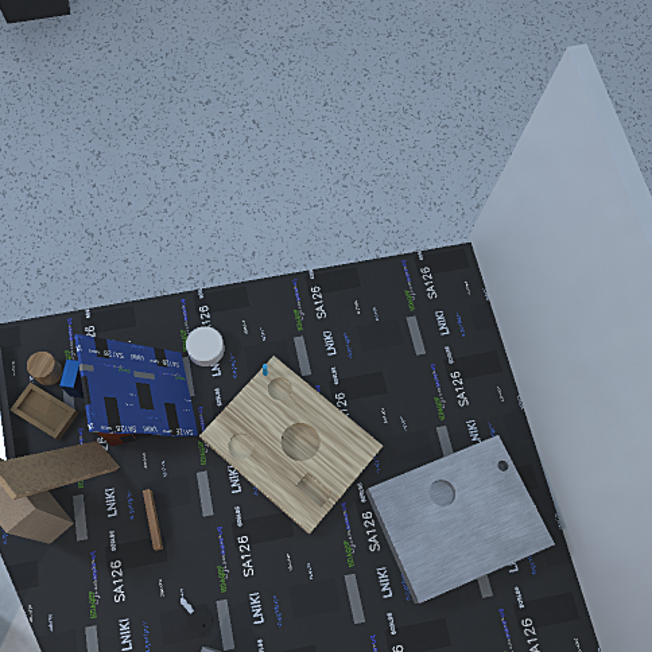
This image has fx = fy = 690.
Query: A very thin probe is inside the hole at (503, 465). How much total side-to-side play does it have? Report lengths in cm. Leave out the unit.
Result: 1.4
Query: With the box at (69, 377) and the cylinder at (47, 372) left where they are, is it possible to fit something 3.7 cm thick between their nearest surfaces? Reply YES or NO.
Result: NO
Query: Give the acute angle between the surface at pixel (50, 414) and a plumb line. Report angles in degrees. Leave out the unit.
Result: 90
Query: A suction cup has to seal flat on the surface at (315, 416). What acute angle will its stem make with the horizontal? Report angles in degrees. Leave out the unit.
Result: 90
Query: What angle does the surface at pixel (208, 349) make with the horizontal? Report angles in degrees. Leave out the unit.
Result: 1
